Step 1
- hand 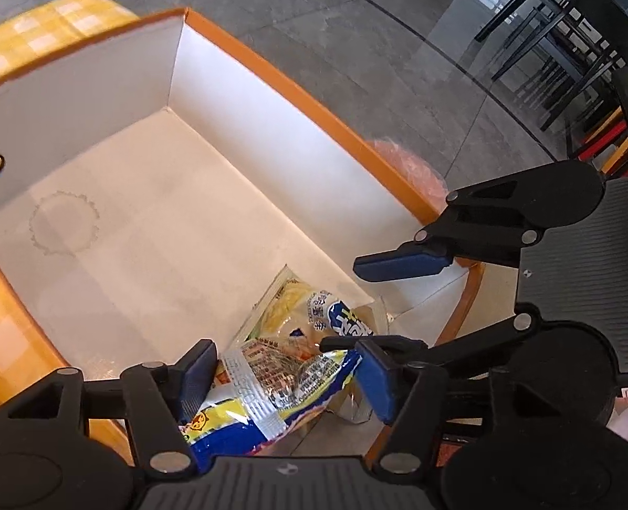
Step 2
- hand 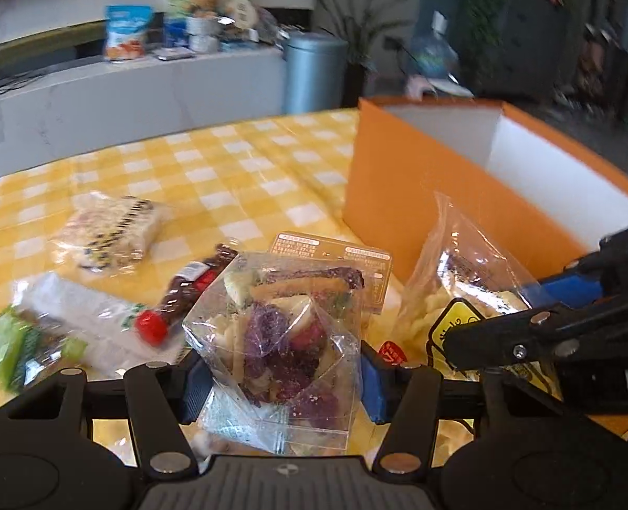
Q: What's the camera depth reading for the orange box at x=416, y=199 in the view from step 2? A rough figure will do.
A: Approximately 11 inches.
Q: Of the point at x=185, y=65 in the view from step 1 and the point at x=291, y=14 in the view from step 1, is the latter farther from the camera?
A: Yes
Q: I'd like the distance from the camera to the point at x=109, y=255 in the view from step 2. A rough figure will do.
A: I'd say 11 inches.
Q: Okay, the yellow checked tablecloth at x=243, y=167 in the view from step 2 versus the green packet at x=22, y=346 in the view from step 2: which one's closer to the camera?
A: That's the green packet.
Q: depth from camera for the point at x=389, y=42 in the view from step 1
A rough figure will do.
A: 61 inches, roughly.
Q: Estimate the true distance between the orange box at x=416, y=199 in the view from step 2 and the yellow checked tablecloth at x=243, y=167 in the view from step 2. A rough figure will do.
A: My estimate is 9 inches.
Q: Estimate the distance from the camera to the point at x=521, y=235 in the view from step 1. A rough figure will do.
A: Approximately 6 inches.
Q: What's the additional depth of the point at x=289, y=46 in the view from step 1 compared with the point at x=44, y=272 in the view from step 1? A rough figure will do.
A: 39 inches.
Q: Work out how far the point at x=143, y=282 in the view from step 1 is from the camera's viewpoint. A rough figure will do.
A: Roughly 10 inches from the viewpoint.
